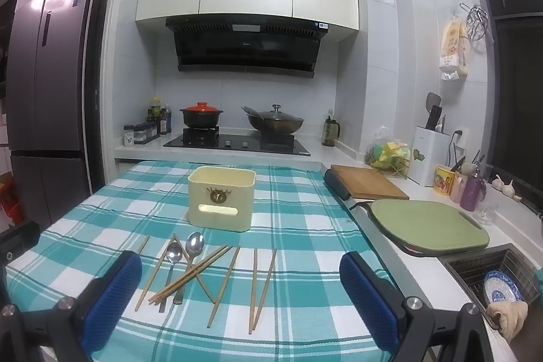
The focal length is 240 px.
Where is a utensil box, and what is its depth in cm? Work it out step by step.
Position in the image: (220, 193)
Edge pixels: (188, 195), (253, 201)
Apparent span = sqrt((253 - 188)^2 + (201 - 195)^2) = 65 px
Real span ≈ 15.8 cm
Distance from the camera = focal length * real span / apparent span = 240 * 15.8 / 65 = 58.3 cm
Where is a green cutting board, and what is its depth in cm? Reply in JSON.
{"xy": [435, 227], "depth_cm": 46.9}
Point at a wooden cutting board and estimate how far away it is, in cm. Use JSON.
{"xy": [364, 182], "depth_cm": 75.0}
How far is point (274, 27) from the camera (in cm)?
111.4
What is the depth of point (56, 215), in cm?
122.0
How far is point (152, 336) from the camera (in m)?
0.282
